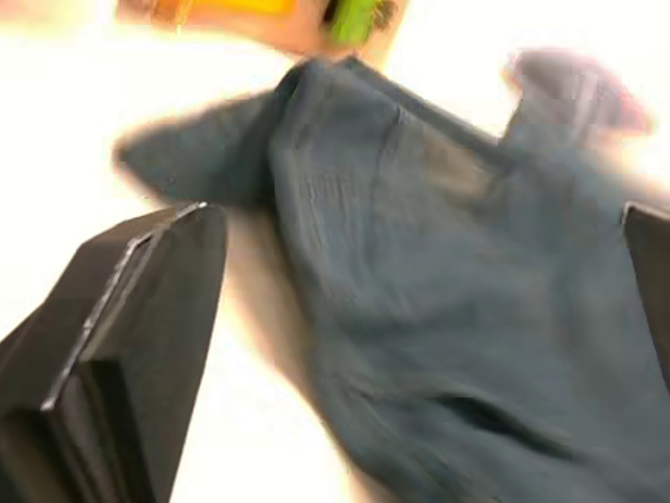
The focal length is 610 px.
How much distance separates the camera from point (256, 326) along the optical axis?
0.837ft

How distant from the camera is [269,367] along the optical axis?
9.49 inches

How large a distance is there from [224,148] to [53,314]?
0.833 ft

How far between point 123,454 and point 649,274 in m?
0.075

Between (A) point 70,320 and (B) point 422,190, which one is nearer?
(A) point 70,320

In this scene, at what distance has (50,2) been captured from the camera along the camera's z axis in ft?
1.162

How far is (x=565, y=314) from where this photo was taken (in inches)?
12.42

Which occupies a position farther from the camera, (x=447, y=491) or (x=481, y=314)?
(x=481, y=314)

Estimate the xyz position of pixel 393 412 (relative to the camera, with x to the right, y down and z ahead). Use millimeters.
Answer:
(22, 61, 235)

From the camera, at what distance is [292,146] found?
0.285 m

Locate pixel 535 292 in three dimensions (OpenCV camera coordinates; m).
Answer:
(0.107, 0.022, 0.323)

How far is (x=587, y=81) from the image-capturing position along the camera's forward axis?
60.2cm

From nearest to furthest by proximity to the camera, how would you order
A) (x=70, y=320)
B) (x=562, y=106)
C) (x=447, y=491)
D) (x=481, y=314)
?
(x=70, y=320) < (x=447, y=491) < (x=481, y=314) < (x=562, y=106)

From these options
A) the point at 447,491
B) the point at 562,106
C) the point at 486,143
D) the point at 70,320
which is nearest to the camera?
the point at 70,320

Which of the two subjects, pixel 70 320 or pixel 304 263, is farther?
pixel 304 263

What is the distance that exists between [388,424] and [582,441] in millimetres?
87

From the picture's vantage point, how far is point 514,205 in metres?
0.384

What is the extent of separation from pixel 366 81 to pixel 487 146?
0.403ft

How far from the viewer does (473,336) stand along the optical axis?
0.932ft

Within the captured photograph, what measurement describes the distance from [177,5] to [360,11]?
13.8 cm

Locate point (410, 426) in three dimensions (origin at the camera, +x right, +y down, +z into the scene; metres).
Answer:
(0.028, 0.065, 0.232)

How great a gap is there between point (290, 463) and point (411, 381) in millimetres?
62

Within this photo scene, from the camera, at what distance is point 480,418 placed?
0.247 m
